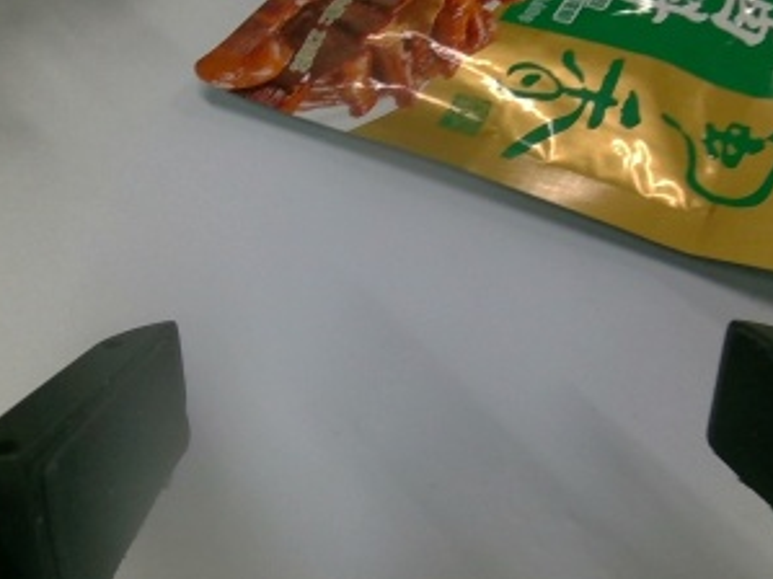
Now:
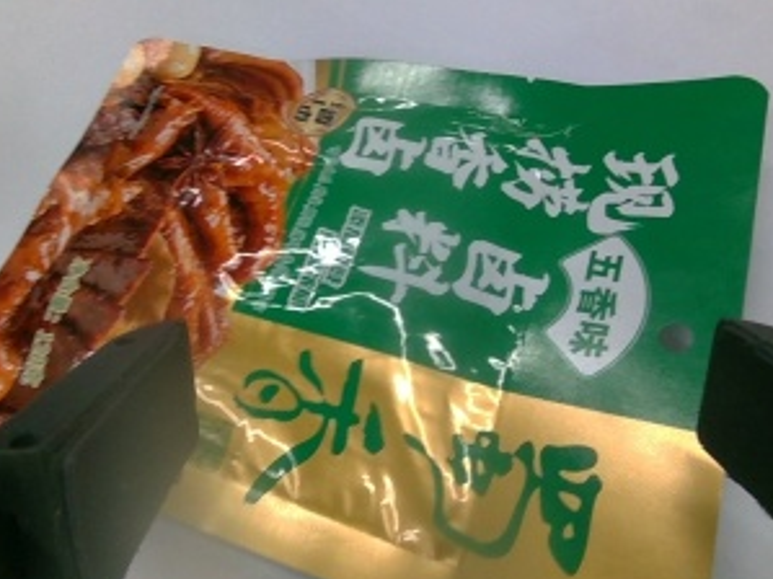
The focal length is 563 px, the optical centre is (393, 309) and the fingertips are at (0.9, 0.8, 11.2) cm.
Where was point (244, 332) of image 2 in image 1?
[510, 35]
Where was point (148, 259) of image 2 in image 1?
out of view
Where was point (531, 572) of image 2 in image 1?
out of view
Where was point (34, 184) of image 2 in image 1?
out of view
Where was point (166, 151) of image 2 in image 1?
out of view
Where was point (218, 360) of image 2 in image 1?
[484, 54]
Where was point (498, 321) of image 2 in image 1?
[752, 50]
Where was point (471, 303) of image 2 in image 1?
[728, 33]
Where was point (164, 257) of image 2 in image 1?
out of view
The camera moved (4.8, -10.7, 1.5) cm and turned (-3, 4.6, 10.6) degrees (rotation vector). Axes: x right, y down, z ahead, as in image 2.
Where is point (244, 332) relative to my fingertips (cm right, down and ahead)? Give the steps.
In image 1: (510, 35)
Lens distortion: small
Corrected for the turn = (510, 35) rotated by (3, -4.6, -10.6) degrees = (411, -13)
Disparity in y = -13 − 332 = -345 px
Pixels from centre = -13 − 309 = -322 px
Depth = (focal length × move down − pixels from centre × move ahead) / disparity = (563 × (-10.7) − (-322) × 1.5) / (-345) = (-6024.1 − (-483)) / (-345) = -5541.1 / (-345) = 16.1 cm
Right of the camera = (x − centre x) × depth / focal length = (244 − 393) × 16.1 / 563 = -4.3 cm
Down from the camera = (y − centre y) × depth / focal length = (332 − 309) × 16.1 / 563 = 0.7 cm
Offset = (right, down, depth) − fingertips = (-4.3, 0.7, 16.1) − (0.9, 0.8, 11.2) = (-5.2, -0.1, 4.9) cm
Between the fingers? no
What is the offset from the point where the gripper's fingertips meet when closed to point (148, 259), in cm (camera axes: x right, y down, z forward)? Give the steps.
In image 1: out of view, so can't triangulate
Depth ≈ 17.3 cm
Right of the camera = (x − centre x) × depth / focal length = (148 − 393) × 17.3 / 563 = -7.5 cm
Down from the camera = (y − centre y) × depth / focal length = (259 − 309) × 17.3 / 563 = -1.5 cm
Offset = (right, down, depth) − fingertips = (-7.5, -1.5, 17.3) − (0.9, 0.8, 11.2) = (-8.4, -2.3, 6.1) cm
Between the fingers? no
